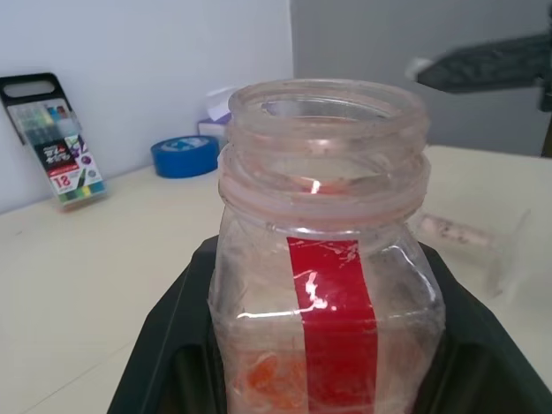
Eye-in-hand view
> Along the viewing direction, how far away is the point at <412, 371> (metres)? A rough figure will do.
0.06 m
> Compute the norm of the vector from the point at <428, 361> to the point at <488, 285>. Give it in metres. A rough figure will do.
0.27 m
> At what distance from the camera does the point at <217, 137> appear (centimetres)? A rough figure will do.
67 cm
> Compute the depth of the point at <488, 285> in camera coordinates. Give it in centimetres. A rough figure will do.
28 cm
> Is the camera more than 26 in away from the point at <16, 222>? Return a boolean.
false
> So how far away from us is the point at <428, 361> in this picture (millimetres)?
62 mm
